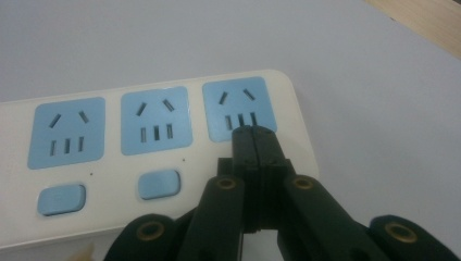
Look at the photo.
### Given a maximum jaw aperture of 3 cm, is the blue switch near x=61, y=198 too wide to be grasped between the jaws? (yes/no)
no

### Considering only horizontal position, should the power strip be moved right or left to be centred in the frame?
right

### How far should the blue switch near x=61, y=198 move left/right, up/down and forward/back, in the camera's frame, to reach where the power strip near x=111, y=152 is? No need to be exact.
right 2 cm, up 2 cm, forward 1 cm

